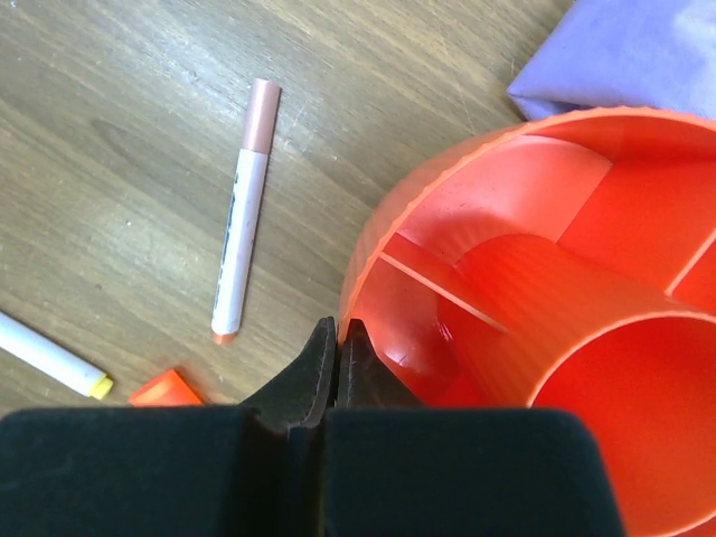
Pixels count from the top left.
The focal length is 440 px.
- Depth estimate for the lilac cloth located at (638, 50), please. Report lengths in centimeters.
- 15.4 centimeters
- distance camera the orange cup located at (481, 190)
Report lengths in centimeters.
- 16.2 centimeters
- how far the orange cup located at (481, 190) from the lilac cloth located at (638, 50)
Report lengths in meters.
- 0.073 meters
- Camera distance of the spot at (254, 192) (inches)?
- 7.7 inches
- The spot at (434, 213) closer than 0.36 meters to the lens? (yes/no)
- yes
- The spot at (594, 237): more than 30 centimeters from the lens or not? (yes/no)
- no
